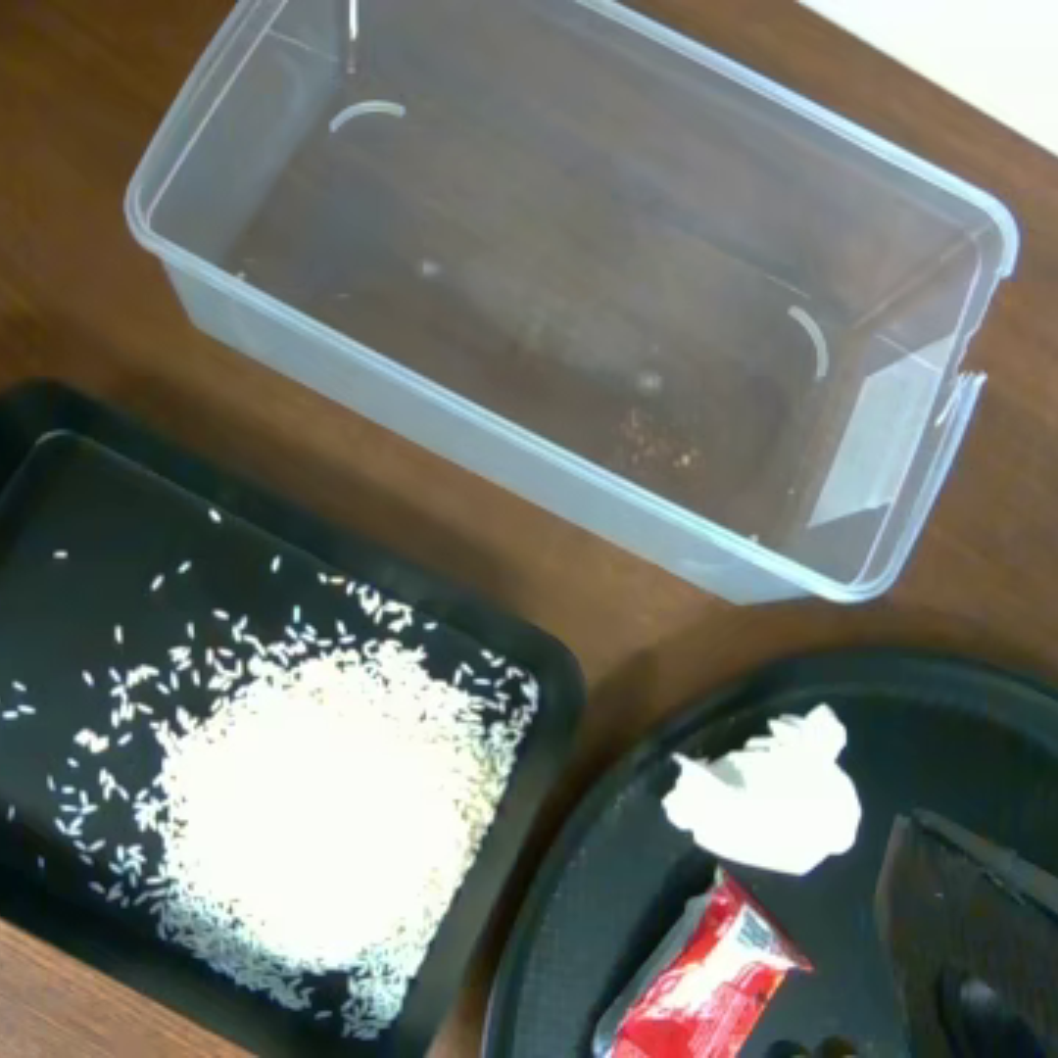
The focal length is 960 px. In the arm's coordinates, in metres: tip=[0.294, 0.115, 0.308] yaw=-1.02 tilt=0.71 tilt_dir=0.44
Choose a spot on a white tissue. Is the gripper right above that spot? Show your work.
White tissue: pixel (765, 803)
Spot straight below the gripper: (349, 794)
Offset right in the picture ≈ 0.165 m
Offset up in the picture ≈ -0.001 m
Picture right, in the arm's axes = (cos(yaw), sin(yaw)) = (cos(-1.02), sin(-1.02)) = (0.523, -0.852)
Picture up, in the arm's axes = (-sin(yaw), cos(yaw)) = (0.852, 0.523)
Move = offset right × picture right + offset up × picture up = 0.165 × (0.523, -0.852) + (-0.001) × (0.852, 0.523) = (0.085, -0.141) m
Target = tip + move = (0.294, 0.115) + (0.085, -0.141) = (0.379, -0.026) m
Distance to move = √(0.085² + (-0.141)²) = 0.165 m
Lined up (within 0.02 m)? 0.165 ≥ 0.02, so no
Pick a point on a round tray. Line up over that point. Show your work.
Round tray: pixel (974, 747)
Spot straight below the gripper: (349, 794)
Offset right in the picture ≈ 0.283 m
Offset up in the picture ≈ 0.022 m
Picture right, in the arm's axes = (cos(yaw), sin(yaw)) = (cos(-1.02), sin(-1.02)) = (0.523, -0.852)
Picture up, in the arm's axes = (-sin(yaw), cos(yaw)) = (0.852, 0.523)
Move = offset right × picture right + offset up × picture up = 0.283 × (0.523, -0.852) + 0.022 × (0.852, 0.523) = (0.167, -0.230) m
Target = tip + move = (0.294, 0.115) + (0.167, -0.230) = (0.461, -0.115) m
Distance to move = √(0.167² + (-0.230)²) = 0.284 m
Lined up already (within 0.02 m)? 0.284 ≥ 0.02, so no
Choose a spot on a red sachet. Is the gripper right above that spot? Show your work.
Red sachet: pixel (706, 983)
Spot straight below the gripper: (349, 794)
Offset right in the picture ≈ 0.146 m
Offset up in the picture ≈ -0.072 m
Picture right, in the arm's axes = (cos(yaw), sin(yaw)) = (cos(-1.02), sin(-1.02)) = (0.523, -0.852)
Picture up, in the arm's axes = (-sin(yaw), cos(yaw)) = (0.852, 0.523)
Move = offset right × picture right + offset up × picture up = 0.146 × (0.523, -0.852) + (-0.072) × (0.852, 0.523) = (0.015, -0.162) m
Target = tip + move = (0.294, 0.115) + (0.015, -0.162) = (0.309, -0.047) m
Distance to move = √(0.015² + (-0.162)²) = 0.163 m
Lined up (within 0.02 m)? 0.163 ≥ 0.02, so no
